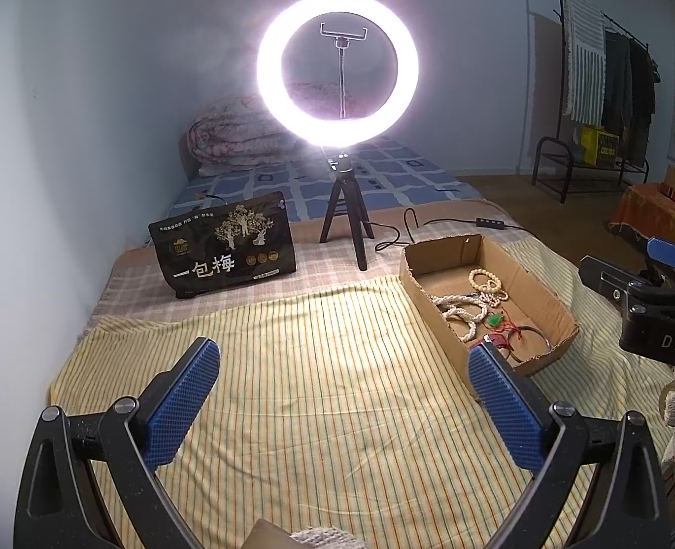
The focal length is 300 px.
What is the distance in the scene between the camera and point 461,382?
0.335 m

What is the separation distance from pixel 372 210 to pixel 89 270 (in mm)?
692

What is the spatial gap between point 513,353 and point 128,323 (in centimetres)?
59.5

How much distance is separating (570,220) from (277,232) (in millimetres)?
1722

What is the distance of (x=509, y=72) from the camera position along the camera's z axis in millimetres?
1523

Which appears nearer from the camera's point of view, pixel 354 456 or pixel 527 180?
pixel 354 456

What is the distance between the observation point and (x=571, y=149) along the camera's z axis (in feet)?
4.851

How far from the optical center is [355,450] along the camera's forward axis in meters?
0.280

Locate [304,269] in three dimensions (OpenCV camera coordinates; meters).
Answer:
(-0.061, -0.010, 0.553)

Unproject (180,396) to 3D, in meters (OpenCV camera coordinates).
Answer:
(-0.045, 0.036, 0.075)

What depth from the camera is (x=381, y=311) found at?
1.470ft

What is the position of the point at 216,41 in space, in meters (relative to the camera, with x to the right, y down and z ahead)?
(-0.625, -1.168, 1.116)

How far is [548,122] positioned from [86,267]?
2828 mm

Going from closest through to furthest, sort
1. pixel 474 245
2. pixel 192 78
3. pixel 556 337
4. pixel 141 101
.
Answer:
pixel 556 337
pixel 474 245
pixel 141 101
pixel 192 78

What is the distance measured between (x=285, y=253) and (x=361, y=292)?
5.85 inches

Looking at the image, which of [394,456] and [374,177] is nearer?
[394,456]

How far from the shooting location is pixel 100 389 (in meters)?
0.318

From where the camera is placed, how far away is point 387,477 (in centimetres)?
25.3

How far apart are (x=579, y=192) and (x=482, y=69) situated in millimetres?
1166

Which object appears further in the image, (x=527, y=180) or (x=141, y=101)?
(x=527, y=180)

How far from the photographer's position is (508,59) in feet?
4.806

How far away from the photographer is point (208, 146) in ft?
3.488

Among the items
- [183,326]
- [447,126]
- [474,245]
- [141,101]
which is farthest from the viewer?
[447,126]
